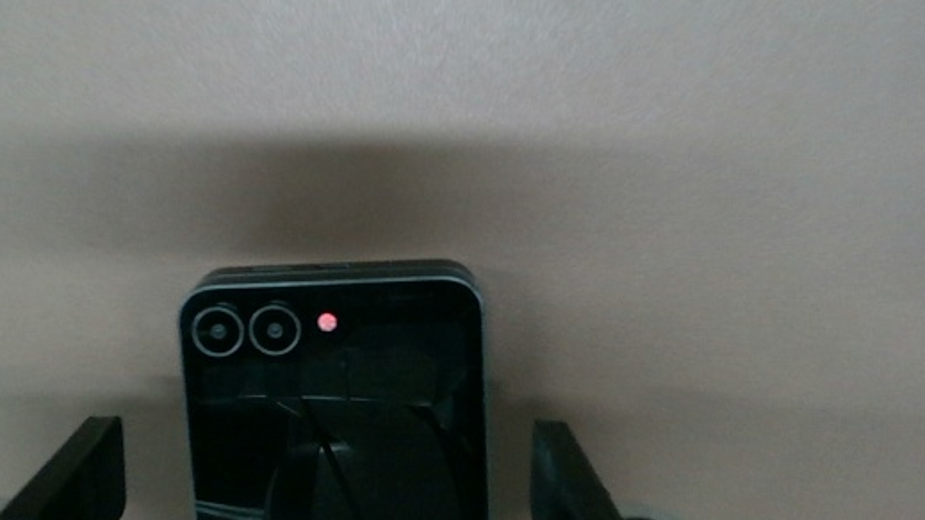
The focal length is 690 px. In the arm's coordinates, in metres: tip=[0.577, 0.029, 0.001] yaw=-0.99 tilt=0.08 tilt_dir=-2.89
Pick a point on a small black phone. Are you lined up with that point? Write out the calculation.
Small black phone: at (335, 435)
Spot straight below the gripper: (329, 436)
Error right in the picture ~ 0.004 m
Error up in the picture ~ 0.011 m
Picture right, in the arm's axes = (cos(yaw), sin(yaw)) = (cos(-0.99), sin(-0.99)) = (0.549, -0.836)
Picture up, in the arm's axes = (-sin(yaw), cos(yaw)) = (0.836, 0.549)
Move = error right * picture right + error up * picture up = 0.004 * (0.549, -0.836) + 0.011 * (0.836, 0.549) = (0.011, 0.003) m
New position = tip + move = (0.577, 0.029) + (0.011, 0.003) = (0.588, 0.032) m
Length of the move = sqrt(0.011**2 + 0.003**2) = 0.011 m
Lined up (within 0.02 m)? 0.011 < 0.02, so yes
